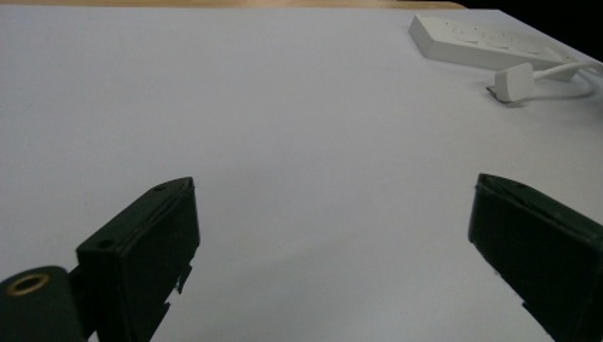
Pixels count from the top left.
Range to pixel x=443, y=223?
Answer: 204 millimeters
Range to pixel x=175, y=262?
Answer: 78 millimeters
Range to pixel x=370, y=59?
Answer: 359 millimeters
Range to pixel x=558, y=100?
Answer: 374 millimeters
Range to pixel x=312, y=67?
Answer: 319 millimeters
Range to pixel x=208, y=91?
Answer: 258 millimeters
